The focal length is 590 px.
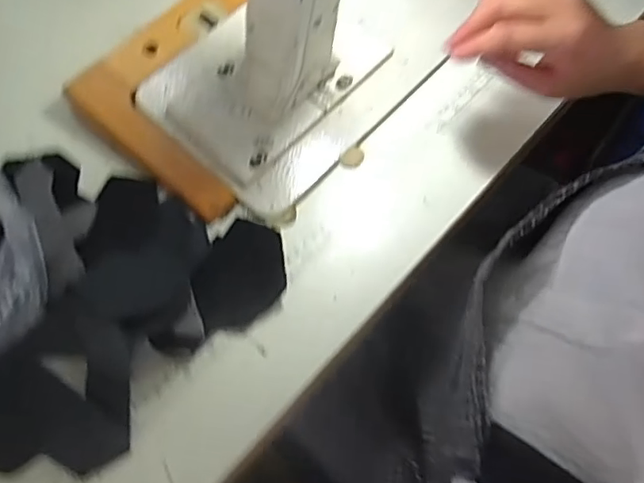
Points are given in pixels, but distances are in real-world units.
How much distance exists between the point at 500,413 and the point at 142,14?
574 mm

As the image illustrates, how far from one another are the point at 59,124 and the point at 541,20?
1.342 ft

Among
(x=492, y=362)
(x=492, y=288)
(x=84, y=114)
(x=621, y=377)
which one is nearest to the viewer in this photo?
(x=621, y=377)

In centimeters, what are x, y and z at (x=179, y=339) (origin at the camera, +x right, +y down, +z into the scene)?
(-10.6, 7.3, 43.1)

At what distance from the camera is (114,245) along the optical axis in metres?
0.468

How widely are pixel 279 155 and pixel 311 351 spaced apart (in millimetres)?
169

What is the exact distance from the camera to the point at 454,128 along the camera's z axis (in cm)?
53.1

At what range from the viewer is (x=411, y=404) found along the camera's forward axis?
0.560 metres

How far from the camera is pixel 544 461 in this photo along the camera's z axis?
27.8cm

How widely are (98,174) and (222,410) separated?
232 millimetres

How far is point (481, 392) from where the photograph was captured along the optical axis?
31.7 centimetres

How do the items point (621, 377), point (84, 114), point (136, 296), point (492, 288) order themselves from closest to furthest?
point (621, 377) < point (492, 288) < point (136, 296) < point (84, 114)

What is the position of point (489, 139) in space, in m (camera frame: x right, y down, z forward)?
(0.149, -0.091, 0.525)

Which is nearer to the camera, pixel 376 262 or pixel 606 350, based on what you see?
pixel 606 350

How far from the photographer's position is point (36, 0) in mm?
619

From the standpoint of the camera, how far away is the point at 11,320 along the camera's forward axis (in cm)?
39.3

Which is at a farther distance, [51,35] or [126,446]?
[51,35]

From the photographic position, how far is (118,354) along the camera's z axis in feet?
1.365

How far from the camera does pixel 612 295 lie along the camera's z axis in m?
0.307

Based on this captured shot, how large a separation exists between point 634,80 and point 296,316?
313mm

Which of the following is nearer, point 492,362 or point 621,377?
point 621,377

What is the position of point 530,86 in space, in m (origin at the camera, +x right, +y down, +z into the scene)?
(0.157, -0.117, 0.446)

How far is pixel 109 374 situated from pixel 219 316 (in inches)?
3.43
